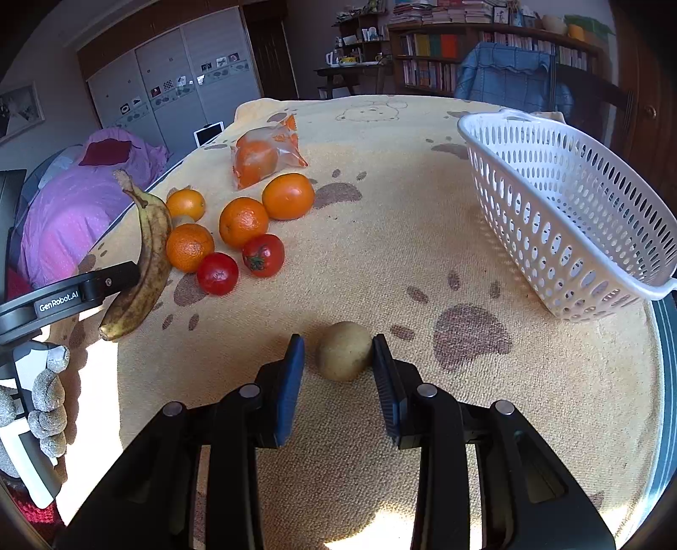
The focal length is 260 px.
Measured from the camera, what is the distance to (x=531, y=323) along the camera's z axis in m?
0.118

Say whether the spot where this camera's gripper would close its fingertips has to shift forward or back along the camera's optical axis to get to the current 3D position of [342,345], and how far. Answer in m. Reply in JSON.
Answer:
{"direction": "back", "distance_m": 0.018}

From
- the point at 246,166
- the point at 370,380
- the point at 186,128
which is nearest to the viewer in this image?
the point at 370,380

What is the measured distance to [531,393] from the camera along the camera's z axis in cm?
9.4

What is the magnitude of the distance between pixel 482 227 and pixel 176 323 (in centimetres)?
23.6

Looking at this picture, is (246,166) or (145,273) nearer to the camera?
(145,273)

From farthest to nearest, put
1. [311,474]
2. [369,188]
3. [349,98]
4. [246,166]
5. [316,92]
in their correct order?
[316,92]
[349,98]
[246,166]
[369,188]
[311,474]

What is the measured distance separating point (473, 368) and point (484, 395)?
0.052 ft

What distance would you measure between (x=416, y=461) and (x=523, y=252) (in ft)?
0.385

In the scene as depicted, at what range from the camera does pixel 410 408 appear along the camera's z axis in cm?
7.2

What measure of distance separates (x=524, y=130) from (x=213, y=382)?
28.5 cm

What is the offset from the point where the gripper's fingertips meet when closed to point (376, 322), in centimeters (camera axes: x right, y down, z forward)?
(2.1, -1.2, 1.0)

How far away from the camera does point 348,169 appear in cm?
24.7

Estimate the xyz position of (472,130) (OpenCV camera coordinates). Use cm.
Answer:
(9.1, -9.8, 13.6)

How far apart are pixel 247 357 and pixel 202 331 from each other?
1.66 inches

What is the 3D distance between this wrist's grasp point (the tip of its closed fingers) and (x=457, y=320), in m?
0.067

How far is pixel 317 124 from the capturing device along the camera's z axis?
358 millimetres

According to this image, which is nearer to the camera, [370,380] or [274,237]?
[370,380]

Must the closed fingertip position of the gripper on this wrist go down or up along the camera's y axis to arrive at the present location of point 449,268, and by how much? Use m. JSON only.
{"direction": "up", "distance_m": 0.042}

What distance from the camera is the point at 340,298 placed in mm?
154

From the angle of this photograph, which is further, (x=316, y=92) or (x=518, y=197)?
(x=316, y=92)

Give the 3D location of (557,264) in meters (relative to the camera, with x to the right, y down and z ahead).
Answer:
(0.099, -0.006, 0.085)

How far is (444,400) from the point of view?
0.228ft

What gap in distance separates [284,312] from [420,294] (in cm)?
8.1

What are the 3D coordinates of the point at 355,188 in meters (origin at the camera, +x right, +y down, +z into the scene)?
(0.018, -0.081, 0.226)

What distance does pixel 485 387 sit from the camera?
10.4 cm

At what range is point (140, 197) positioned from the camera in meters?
0.164
